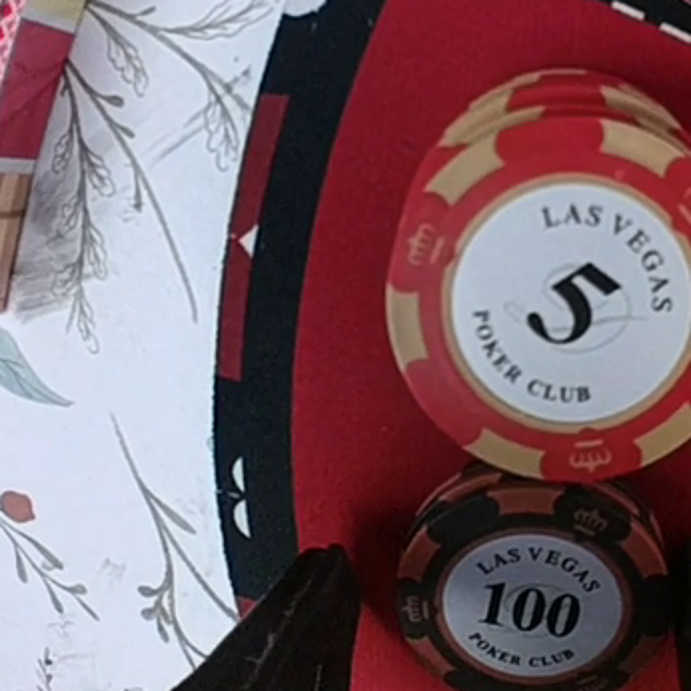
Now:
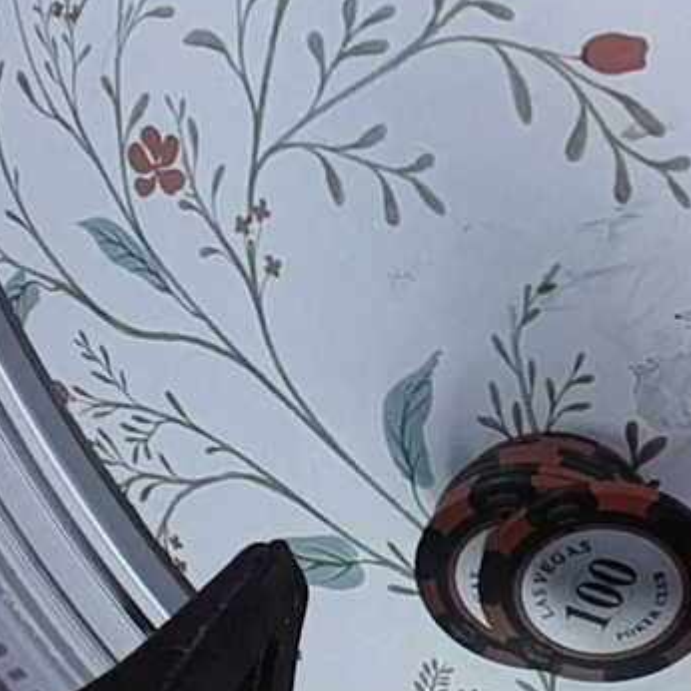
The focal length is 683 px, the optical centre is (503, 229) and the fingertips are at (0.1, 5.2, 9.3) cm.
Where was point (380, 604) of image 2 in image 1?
out of view
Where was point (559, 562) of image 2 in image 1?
out of view
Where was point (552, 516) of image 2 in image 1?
out of view
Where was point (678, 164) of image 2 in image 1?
[79, 590]
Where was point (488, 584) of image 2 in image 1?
out of view
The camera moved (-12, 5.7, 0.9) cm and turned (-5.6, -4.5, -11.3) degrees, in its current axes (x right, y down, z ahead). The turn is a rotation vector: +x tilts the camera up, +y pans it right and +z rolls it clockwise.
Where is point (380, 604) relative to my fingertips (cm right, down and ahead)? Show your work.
In image 1: out of view, so can't triangulate
Depth by eye: about 13.4 cm
Right of the camera: about -2.7 cm
Down from the camera: about 8.3 cm
Offset = (right, down, depth) - fingertips = (-2.7, 8.3, 13.4) - (0.1, 5.2, 9.3) = (-2.8, 3.1, 4.1) cm
Between the fingers? no
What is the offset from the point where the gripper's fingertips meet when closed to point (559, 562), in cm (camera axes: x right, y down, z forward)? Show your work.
In image 1: out of view, so can't triangulate
Depth by eye: about 9.6 cm
Right of the camera: about 0.9 cm
Down from the camera: about 5.1 cm
Offset = (right, down, depth) - fingertips = (0.9, 5.1, 9.6) - (0.1, 5.2, 9.3) = (0.8, -0.1, 0.3) cm
Between the fingers? yes
